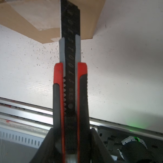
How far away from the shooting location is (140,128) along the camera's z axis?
276 millimetres

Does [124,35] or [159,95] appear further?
[159,95]

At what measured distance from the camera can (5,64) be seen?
9.55 inches

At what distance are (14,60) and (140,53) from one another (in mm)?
334

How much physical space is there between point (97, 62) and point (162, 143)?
0.898 ft

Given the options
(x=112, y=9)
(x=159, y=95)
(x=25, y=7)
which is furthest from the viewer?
(x=159, y=95)

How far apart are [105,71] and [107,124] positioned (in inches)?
5.57

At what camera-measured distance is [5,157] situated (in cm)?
29.1

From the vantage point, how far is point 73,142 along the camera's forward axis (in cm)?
7.2

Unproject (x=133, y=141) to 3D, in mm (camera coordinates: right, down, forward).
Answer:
(133, 145, 251)

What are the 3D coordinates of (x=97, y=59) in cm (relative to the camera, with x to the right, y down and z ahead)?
(3.9, -5.4, 24.0)

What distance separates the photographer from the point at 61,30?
0.070m

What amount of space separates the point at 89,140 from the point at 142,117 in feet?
0.836

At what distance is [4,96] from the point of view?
259 millimetres

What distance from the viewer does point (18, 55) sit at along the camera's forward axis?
0.782 feet

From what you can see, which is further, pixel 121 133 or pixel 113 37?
pixel 121 133

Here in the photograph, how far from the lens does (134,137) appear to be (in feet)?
0.863
